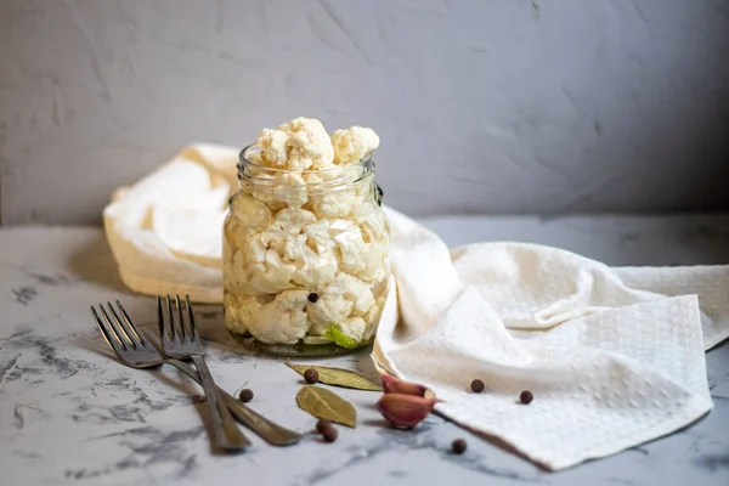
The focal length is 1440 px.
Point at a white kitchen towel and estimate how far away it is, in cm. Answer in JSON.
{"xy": [552, 342], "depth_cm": 74.2}
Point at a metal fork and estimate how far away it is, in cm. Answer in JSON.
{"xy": [150, 359], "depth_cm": 73.5}
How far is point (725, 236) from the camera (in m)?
0.913
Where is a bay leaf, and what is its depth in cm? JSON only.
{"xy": [338, 377], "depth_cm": 71.5}
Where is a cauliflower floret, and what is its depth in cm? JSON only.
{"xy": [297, 146], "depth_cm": 71.9}
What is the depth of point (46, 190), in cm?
94.3
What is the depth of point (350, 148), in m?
0.735
